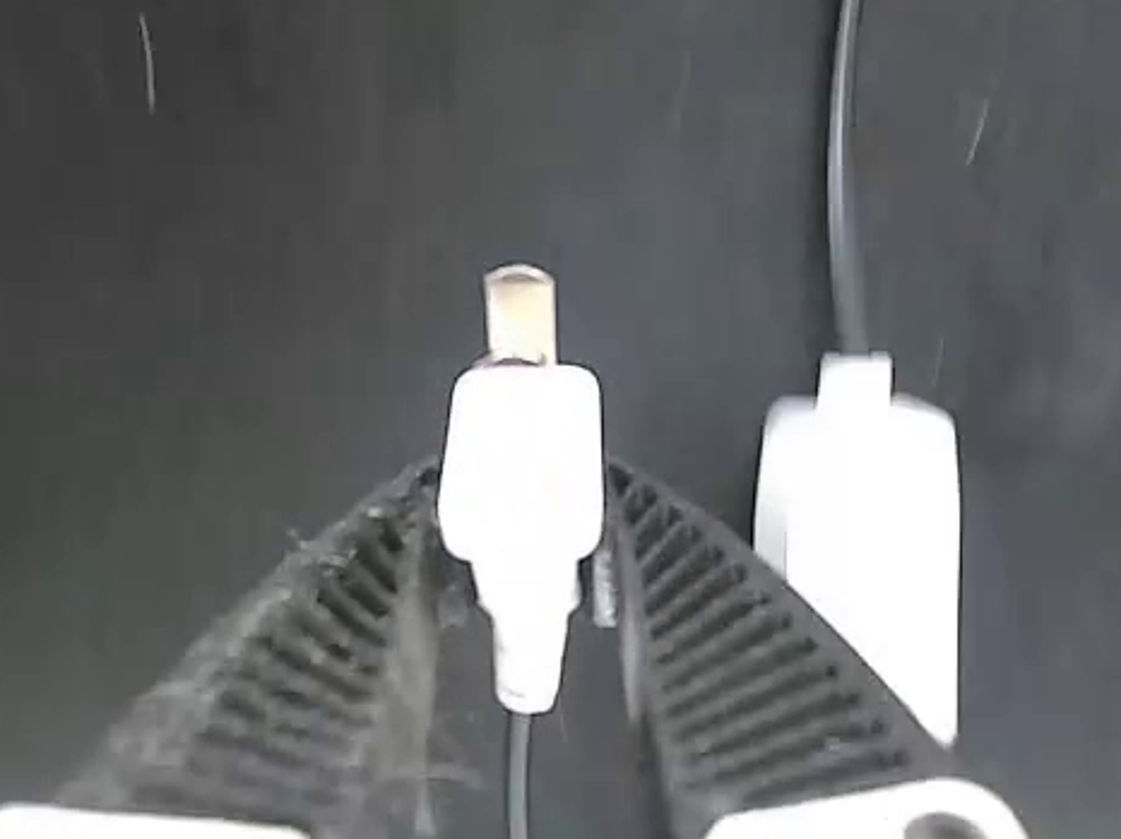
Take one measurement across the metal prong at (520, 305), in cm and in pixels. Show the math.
Real span ≈ 1.0 cm
Opposite edges: (520, 265), (520, 359)
Span in the image = 359 - 265 = 94 px
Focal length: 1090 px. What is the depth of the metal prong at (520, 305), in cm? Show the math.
Depth = focal length * real span / span in the image = 1090 * 1.0 / 94 = 11.6 cm
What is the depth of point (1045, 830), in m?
0.213
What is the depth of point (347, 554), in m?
0.108
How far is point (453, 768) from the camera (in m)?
0.183
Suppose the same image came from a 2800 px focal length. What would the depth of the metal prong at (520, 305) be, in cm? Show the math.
Depth = focal length * real span / span in the image = 2800 * 1.0 / 94 = 29.8 cm
